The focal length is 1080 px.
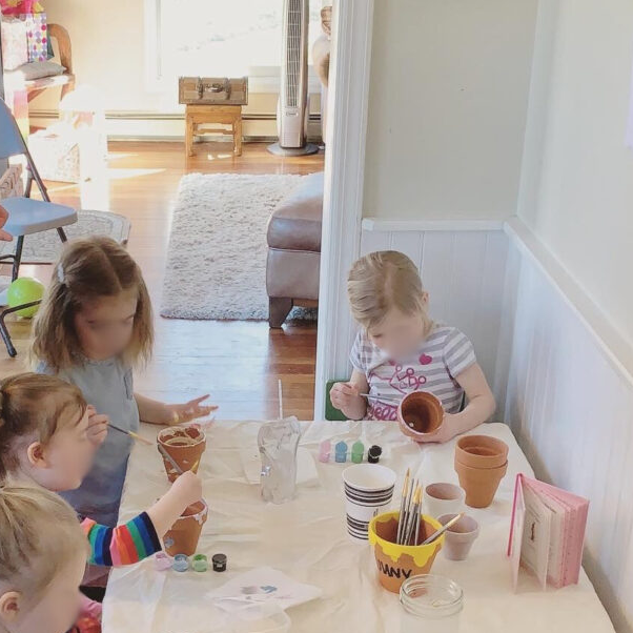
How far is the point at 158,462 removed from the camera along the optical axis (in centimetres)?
201

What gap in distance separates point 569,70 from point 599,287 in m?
0.52

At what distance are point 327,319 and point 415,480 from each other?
0.99m

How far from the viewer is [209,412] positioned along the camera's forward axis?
2241 millimetres

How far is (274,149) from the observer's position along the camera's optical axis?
7229 millimetres

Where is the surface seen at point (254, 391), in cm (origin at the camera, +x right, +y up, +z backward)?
(-22, -27, -382)

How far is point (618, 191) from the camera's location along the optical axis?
2.02 meters

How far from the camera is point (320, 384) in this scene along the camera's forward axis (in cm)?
292

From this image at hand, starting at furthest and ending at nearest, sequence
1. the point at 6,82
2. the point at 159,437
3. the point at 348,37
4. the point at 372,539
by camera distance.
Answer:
the point at 6,82
the point at 348,37
the point at 159,437
the point at 372,539

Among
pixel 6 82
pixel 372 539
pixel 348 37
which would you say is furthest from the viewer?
pixel 6 82

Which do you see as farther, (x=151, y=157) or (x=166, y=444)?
(x=151, y=157)

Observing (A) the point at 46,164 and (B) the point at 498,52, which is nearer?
(B) the point at 498,52

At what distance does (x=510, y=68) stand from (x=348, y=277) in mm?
643

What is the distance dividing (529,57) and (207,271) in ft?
8.70

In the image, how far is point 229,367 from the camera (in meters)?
4.02

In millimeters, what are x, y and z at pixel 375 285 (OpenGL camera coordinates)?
(123, 64, -2251)

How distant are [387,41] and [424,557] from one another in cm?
138

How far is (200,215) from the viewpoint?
5790 mm

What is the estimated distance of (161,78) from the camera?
24.1ft

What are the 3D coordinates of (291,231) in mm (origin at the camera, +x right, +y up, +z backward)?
(-98, 330, -4243)

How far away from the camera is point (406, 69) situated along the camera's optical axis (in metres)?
2.58

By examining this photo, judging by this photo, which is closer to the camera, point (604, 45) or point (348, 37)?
point (604, 45)

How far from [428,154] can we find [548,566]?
1.24 metres
